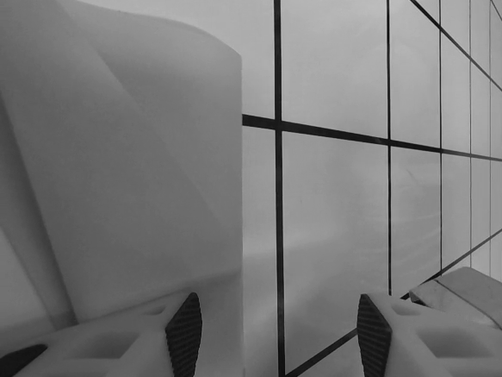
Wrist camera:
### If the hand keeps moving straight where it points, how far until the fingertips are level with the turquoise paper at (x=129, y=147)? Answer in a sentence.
Only counting the approach direction, the turquoise paper at (x=129, y=147) is forward of the fingertip plane by 1.4 centimetres.

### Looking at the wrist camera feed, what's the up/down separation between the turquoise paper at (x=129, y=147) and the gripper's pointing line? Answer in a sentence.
In the tool frame, the up-or-down offset from the tool line to the turquoise paper at (x=129, y=147) is 4.1 centimetres up.

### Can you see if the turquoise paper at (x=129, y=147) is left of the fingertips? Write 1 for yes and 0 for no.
1

